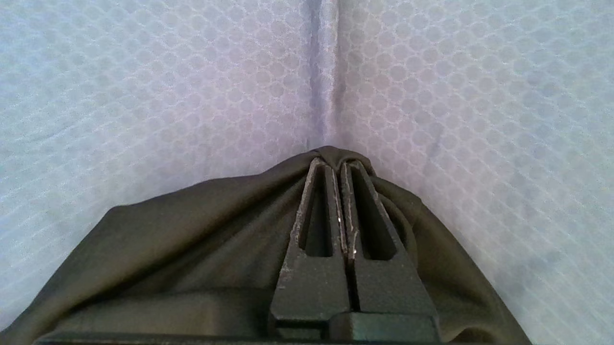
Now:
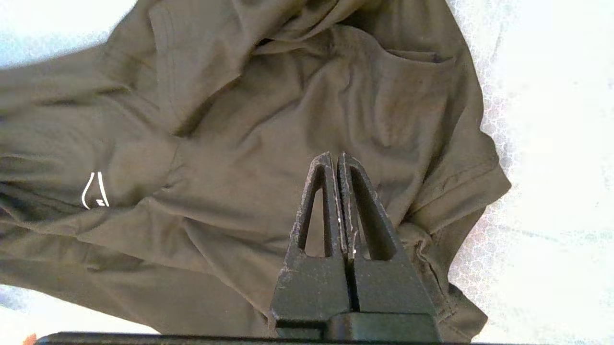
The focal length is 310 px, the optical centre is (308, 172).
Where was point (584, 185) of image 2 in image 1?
out of view
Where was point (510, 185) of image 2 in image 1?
out of view
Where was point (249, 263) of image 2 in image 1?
out of view
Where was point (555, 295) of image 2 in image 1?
out of view
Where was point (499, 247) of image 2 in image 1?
out of view
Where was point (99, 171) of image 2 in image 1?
out of view
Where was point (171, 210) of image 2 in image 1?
out of view
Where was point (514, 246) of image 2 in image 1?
out of view
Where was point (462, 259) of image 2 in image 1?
out of view
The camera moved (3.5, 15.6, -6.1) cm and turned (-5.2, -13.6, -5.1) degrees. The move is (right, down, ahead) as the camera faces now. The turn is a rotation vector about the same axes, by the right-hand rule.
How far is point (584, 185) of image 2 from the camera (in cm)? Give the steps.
Match in image 1: out of view, so can't triangulate
Depth by eye ≈ 16.8 cm
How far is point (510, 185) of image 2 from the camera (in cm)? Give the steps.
Match in image 1: out of view, so can't triangulate
Depth by eye ≈ 17.8 cm
